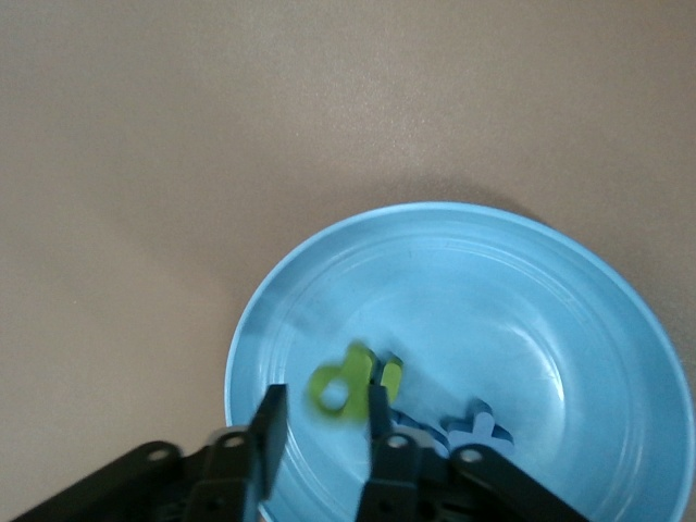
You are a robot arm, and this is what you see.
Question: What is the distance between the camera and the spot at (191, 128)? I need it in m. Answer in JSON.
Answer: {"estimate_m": 0.219}

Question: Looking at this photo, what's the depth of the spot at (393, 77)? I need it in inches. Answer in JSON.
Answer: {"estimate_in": 7.5}

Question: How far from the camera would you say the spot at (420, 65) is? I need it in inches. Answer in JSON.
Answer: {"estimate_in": 7.4}

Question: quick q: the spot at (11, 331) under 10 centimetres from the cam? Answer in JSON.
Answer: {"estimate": false}

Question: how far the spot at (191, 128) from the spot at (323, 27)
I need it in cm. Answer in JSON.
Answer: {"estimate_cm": 8.4}

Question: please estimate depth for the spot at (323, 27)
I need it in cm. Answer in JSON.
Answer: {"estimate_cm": 19.6}

